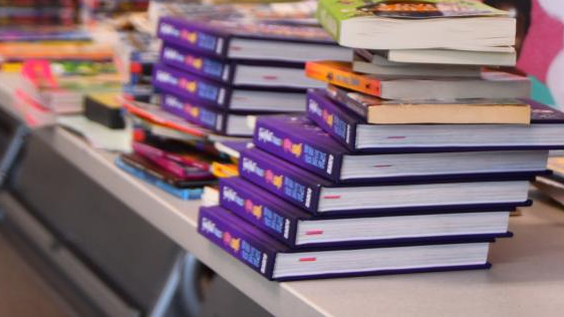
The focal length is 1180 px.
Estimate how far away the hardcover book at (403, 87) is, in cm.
111.9
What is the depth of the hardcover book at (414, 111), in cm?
107.7
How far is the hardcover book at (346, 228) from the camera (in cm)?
108.7
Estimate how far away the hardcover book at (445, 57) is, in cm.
111.4
